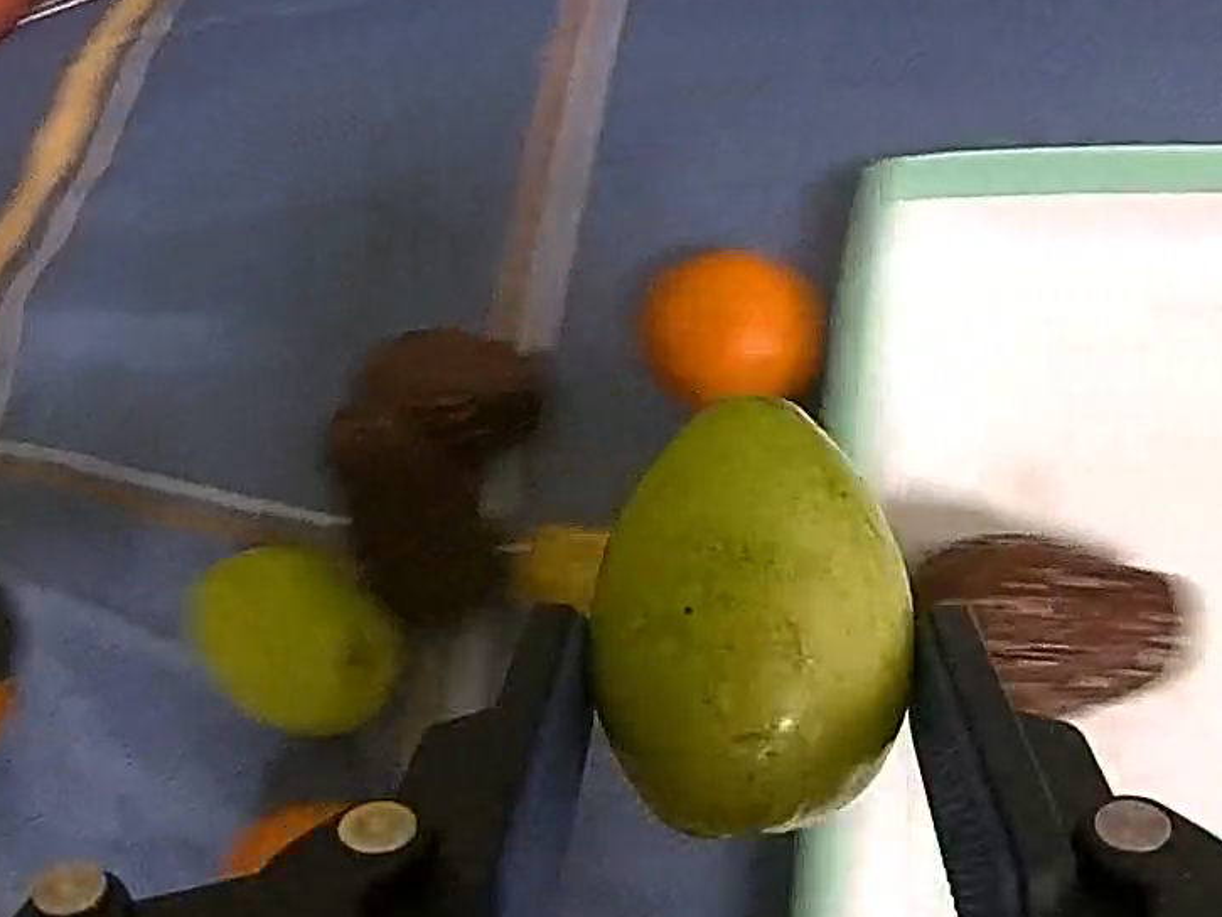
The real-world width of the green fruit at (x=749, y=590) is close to 3.5 centimetres.
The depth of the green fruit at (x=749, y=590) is 10.6 centimetres.
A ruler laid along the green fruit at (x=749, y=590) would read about 5.0 centimetres.
